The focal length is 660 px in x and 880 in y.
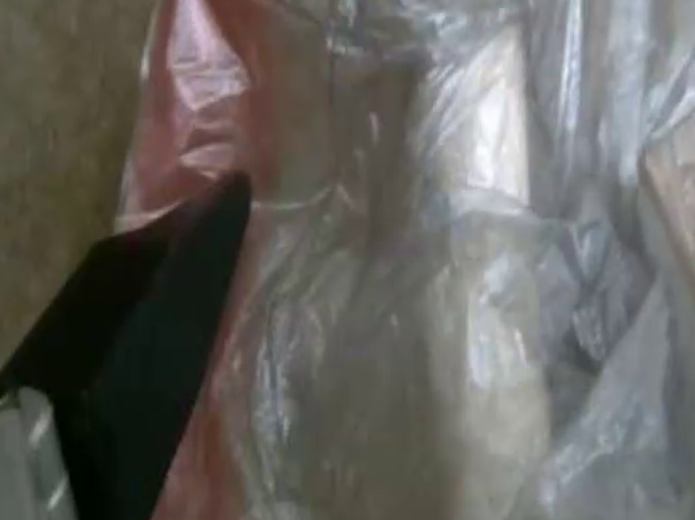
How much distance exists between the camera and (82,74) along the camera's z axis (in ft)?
1.179

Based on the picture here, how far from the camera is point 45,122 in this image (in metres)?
0.347

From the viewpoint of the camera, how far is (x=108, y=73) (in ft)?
1.198

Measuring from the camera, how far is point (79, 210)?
13.67 inches

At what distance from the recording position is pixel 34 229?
1.105ft

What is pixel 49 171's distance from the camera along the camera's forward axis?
34.4 centimetres

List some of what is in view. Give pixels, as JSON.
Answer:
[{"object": "garbage bag", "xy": [539, 145]}]

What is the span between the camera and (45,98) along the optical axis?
1.145 ft
